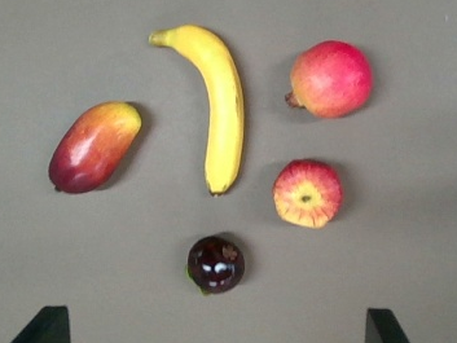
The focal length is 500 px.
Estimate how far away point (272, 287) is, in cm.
55.7
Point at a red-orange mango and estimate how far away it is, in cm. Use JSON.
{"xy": [95, 146], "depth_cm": 52.8}
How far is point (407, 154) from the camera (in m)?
0.528
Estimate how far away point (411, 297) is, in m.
0.534
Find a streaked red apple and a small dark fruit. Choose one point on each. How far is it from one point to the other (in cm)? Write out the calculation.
Streaked red apple: at (307, 193), depth ≈ 48.5 cm
Small dark fruit: at (216, 265), depth ≈ 51.3 cm
Difference in the image plane ≈ 11.8 cm
Depth difference = 51.3 - 48.5 = 2.8 cm
Distance = √(difference in the image plane² + depth difference²) = √(11.8² + 2.8²) = 12.1 cm
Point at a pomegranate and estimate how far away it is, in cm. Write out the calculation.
Location: (332, 78)
Opposite edges: (290, 79), (373, 79)
Apparent size = 373 - 290 = 83 px
True size ≈ 8.0 cm
Distance from the camera = focal length · true size / apparent size = 500 · 8.0 / 83 = 48.2 cm
